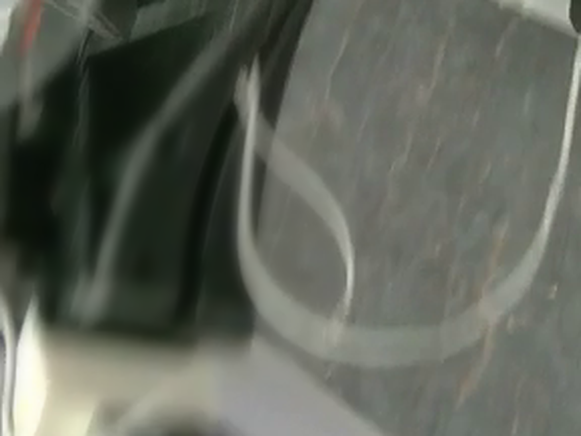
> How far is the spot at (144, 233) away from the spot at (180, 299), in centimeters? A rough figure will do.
2
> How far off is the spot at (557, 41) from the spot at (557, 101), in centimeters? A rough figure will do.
4
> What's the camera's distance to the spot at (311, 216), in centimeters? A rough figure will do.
67
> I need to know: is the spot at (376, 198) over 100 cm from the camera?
no
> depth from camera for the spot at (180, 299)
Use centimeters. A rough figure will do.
21
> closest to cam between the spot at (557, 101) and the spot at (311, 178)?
spot at (557, 101)
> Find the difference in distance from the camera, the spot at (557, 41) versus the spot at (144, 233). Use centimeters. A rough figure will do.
32
